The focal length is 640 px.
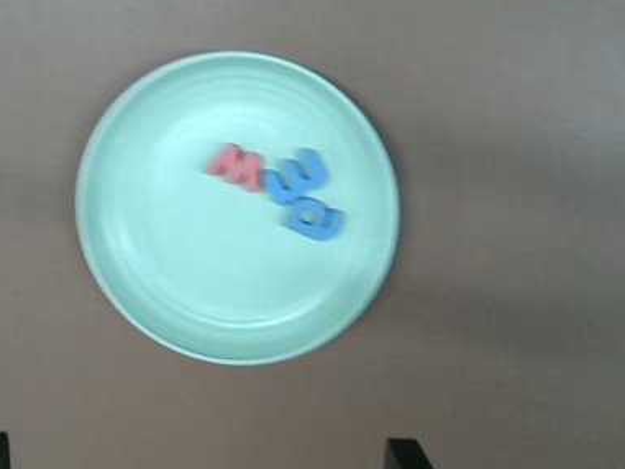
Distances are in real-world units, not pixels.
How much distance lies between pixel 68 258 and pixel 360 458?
25.3 cm

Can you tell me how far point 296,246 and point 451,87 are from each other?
138 millimetres

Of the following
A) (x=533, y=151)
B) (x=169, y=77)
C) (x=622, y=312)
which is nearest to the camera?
(x=169, y=77)

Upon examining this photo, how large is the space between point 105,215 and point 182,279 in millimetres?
67

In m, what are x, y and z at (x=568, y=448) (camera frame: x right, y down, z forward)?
(0.176, 0.149, 0.465)

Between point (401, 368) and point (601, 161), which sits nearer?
point (601, 161)

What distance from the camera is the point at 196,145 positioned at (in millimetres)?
401

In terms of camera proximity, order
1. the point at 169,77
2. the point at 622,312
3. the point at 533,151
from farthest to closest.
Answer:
1. the point at 622,312
2. the point at 533,151
3. the point at 169,77

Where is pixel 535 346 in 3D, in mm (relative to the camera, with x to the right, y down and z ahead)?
(148, 75, 445)

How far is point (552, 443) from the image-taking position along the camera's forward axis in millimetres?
464

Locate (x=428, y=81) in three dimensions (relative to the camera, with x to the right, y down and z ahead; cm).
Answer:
(7.0, -9.4, 39.9)

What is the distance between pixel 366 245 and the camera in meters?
0.410

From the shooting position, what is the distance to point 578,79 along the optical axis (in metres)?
0.400

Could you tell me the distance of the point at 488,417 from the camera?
1.505 ft

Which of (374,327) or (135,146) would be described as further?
(374,327)

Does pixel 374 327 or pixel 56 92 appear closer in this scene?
pixel 56 92

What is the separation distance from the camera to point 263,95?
0.390 metres

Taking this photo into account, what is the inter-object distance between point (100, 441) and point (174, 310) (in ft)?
0.429

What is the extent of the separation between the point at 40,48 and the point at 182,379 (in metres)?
0.246

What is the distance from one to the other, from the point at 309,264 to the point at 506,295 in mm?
131

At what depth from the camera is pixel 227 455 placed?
46.7 cm

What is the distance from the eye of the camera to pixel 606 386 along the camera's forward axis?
1.485 ft

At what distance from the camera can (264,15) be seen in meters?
0.387
